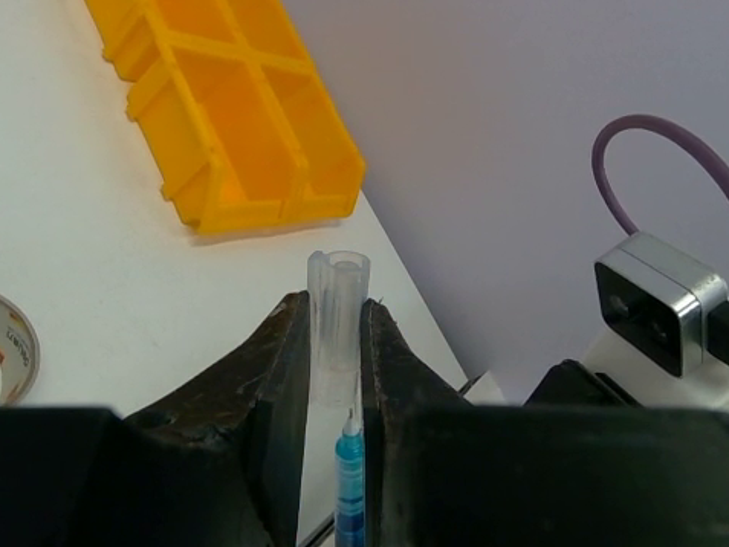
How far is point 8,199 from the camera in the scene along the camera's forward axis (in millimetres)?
434

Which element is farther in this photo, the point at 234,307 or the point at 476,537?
the point at 234,307

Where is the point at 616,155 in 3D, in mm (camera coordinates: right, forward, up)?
(294, 694, 138)

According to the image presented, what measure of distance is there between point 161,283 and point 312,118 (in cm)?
31.3

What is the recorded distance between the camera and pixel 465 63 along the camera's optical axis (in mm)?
762

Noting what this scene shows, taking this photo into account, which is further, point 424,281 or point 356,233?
point 424,281

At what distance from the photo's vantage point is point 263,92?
61.3 centimetres

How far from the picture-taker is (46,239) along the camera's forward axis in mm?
443

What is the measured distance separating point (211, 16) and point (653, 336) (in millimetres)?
576

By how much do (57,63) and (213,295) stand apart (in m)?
0.253

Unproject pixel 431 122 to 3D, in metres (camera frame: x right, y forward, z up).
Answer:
(0.090, 0.802, 0.203)

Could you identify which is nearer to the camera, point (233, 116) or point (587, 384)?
point (587, 384)

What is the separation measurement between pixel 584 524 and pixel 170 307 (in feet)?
1.637

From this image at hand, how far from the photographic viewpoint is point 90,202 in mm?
488

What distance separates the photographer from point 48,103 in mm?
501

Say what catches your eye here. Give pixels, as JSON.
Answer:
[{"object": "silver tape ring", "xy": [16, 341]}, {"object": "clear plastic cap", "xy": [336, 295]}, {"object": "slim blue see-through pen", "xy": [350, 486]}]

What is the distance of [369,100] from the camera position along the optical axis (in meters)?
0.843

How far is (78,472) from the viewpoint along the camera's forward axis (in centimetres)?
3.4
